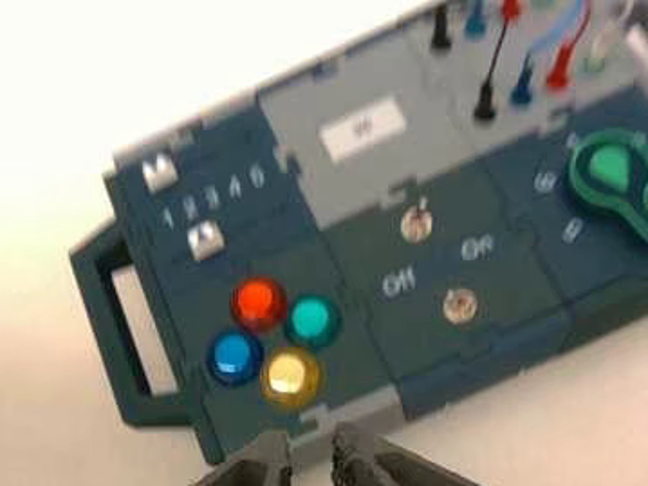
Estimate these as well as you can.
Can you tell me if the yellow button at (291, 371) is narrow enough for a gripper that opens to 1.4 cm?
No
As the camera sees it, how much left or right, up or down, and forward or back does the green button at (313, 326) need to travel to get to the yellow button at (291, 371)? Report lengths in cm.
1.2 cm to the left, 2.4 cm down, 0.5 cm back
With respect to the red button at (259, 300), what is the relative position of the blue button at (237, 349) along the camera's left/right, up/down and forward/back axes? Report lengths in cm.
1.2 cm to the left, 2.7 cm down, 0.6 cm back
